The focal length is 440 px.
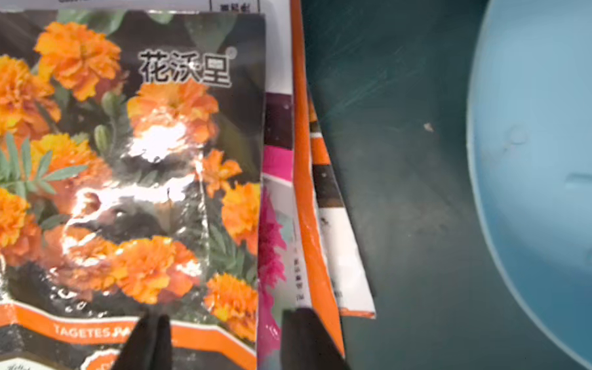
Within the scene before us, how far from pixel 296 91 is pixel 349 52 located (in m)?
0.023

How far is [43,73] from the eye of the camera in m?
0.119

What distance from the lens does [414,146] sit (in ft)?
0.498

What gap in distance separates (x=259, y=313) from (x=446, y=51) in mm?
99

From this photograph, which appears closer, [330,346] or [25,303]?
[330,346]

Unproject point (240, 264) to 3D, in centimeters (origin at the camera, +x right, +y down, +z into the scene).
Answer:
(-1.8, 2.2, 14.3)

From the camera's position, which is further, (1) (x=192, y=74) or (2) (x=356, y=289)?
(2) (x=356, y=289)

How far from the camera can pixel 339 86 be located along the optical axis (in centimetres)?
14.4

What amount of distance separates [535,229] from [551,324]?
25 millimetres

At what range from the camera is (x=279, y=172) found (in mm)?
138

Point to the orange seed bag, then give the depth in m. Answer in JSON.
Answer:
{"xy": [99, 164], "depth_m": 0.130}

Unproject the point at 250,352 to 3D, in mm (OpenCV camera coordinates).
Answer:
(-17, 50, 158)

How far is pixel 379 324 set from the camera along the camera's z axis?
0.180 meters

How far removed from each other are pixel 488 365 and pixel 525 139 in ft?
0.266

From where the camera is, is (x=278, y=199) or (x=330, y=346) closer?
(x=330, y=346)

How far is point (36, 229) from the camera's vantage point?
0.141 meters

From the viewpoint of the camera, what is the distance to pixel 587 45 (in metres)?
0.135

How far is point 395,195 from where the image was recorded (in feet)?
0.521
